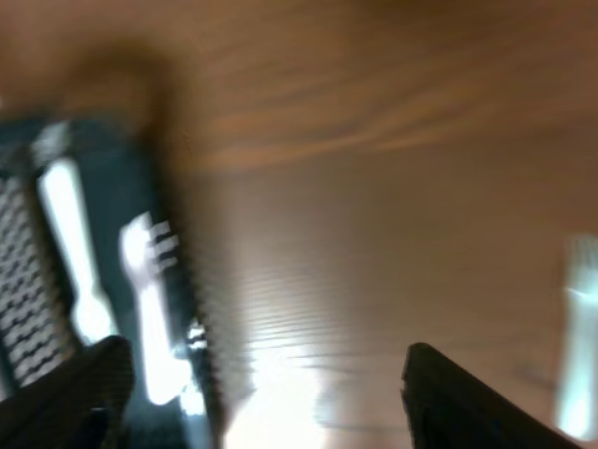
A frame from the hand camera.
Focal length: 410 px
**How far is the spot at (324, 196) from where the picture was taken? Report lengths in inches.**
Approximately 12.5 in.

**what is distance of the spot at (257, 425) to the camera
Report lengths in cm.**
Approximately 34.6 cm.

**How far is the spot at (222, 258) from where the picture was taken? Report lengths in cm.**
Approximately 32.6 cm.

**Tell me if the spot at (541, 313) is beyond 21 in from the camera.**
No.

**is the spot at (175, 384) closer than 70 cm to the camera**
Yes.

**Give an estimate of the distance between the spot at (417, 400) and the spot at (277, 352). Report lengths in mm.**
Approximately 259 mm.

